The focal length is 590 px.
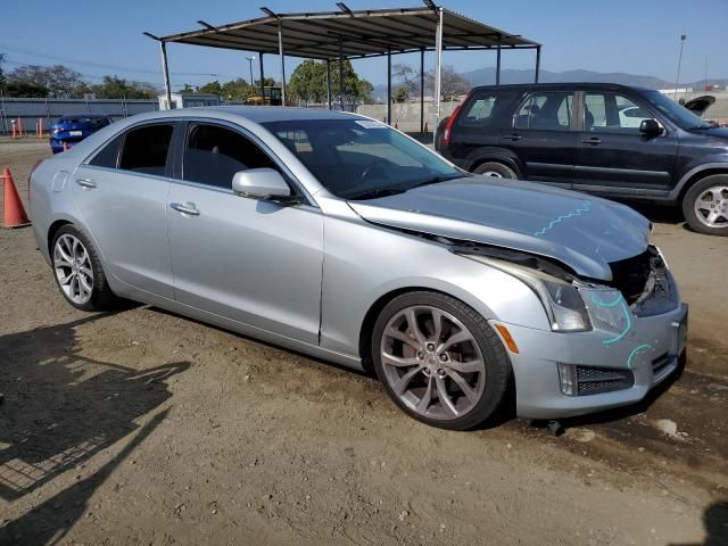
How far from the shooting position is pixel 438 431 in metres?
3.05

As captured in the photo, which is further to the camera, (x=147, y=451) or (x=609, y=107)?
(x=609, y=107)

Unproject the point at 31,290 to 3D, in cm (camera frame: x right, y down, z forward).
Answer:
(-307, 16, 547)

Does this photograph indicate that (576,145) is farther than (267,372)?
Yes

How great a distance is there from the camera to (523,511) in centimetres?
247

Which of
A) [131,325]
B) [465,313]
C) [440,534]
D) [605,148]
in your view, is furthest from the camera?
[605,148]

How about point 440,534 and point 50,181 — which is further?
point 50,181

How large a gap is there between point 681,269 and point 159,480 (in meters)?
5.32

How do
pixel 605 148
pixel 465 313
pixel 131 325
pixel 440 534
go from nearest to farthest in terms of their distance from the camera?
pixel 440 534 → pixel 465 313 → pixel 131 325 → pixel 605 148

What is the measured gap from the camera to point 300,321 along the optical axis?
341 cm

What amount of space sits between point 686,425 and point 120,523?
2.76m

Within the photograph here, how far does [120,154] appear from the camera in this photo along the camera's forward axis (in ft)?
14.4

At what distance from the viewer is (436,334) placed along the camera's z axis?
2.96 metres

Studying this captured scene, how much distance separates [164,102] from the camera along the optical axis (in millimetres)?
22219

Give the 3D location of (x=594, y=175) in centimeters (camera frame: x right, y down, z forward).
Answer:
(306, -129, 788)

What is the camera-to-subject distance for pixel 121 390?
355 cm

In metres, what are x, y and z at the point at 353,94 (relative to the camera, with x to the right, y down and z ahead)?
(-1.04, -17.21, 57.44)

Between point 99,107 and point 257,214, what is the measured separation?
43.2m

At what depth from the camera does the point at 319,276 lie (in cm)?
325

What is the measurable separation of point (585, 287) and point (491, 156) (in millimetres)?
6013

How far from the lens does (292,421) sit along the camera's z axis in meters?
3.20

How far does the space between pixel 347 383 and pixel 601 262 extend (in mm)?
1630

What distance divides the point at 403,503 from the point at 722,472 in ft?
4.81
